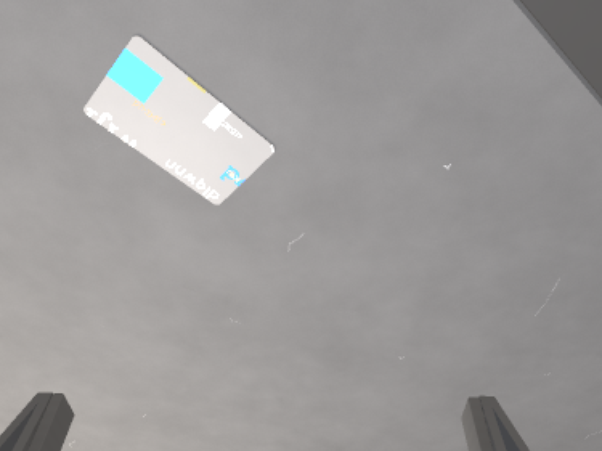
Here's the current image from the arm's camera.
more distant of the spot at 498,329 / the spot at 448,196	The spot at 498,329
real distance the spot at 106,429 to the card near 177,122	34.7cm
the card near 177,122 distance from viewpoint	28.4cm
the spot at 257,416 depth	46.8cm
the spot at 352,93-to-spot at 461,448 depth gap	22.1cm
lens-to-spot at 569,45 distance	113.1cm
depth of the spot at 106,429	49.4cm
